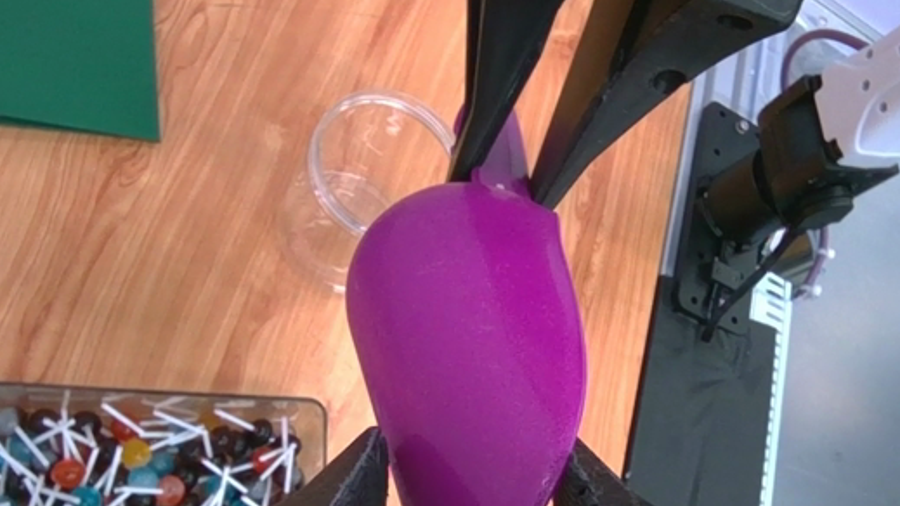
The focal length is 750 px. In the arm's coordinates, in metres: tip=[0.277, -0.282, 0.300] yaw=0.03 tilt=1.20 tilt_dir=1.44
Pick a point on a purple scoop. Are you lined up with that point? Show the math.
Purple scoop: at (463, 307)
Going straight down, the gripper lands at: (467, 449)
Offset right in the image ≈ -0.005 m
Offset up in the image ≈ 0.026 m
Image right, in the arm's axes = (cos(yaw), sin(yaw)) = (cos(0.03), sin(0.03)) = (1.000, 0.030)
Image up, in the arm's axes = (-sin(yaw), cos(yaw)) = (-0.030, 1.000)
Move = offset right × image right + offset up × image up = -0.005 × (1.000, 0.030) + 0.026 × (-0.030, 1.000) = (-0.006, 0.026) m
New position = tip + move = (0.277, -0.282) + (-0.006, 0.026) = (0.271, -0.256) m
Distance to move = √((-0.006)² + 0.026²) = 0.027 m
Lined up (within 0.02 m)? 0.027 ≥ 0.02, so no
